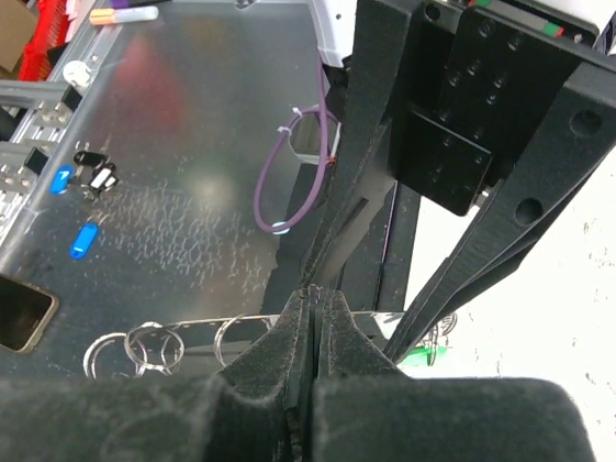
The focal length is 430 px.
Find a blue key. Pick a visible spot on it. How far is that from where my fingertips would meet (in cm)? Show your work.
Where the fingertips would meet: pixel (323, 299), depth ≈ 14.9 cm
Blue key: pixel (81, 244), depth ≈ 55.2 cm
Forward = object depth - fingertip depth = 55.2 - 14.9 = 40.3 cm
Right of the fingertips ≈ -32.9 cm
Down from the fingertips ≈ -1.7 cm
Straight-line distance = √(forward² + right² + down²) = √(40.3² + (-32.9)² + (-1.7)²) = 52.1 cm
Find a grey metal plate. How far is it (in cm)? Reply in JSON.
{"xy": [191, 94], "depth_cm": 64.1}
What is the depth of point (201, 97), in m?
0.64
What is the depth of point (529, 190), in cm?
13.8
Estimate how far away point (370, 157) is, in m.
0.16
